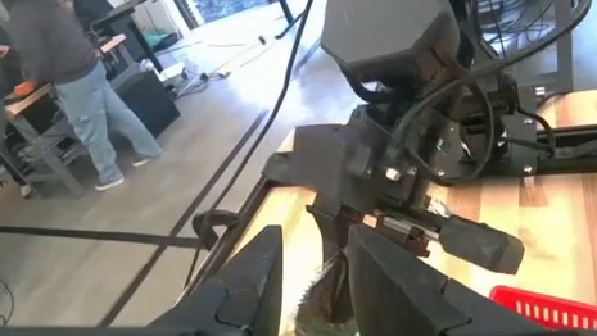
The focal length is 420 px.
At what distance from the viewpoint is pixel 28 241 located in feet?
10.010

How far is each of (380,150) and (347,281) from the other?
100mm

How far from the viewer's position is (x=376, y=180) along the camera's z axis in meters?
0.237

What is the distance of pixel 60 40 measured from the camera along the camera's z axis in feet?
8.876

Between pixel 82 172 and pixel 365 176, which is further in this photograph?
pixel 82 172

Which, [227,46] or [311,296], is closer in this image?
[311,296]

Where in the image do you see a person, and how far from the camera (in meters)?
[62,64], 2.738 meters

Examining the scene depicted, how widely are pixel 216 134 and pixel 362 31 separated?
318.3 cm

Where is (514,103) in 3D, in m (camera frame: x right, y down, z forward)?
(0.269, -0.081, 0.527)

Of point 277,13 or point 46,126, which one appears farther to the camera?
point 277,13

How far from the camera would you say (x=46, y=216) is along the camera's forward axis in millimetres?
3299

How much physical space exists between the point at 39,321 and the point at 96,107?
1.479 m

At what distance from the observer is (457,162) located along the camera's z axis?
1.928ft

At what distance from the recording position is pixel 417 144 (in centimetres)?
25.6

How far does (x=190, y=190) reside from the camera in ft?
8.955

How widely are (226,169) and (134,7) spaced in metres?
2.326

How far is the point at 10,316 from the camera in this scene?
236.6 cm

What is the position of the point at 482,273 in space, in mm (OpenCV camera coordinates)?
(204, 118, 468)
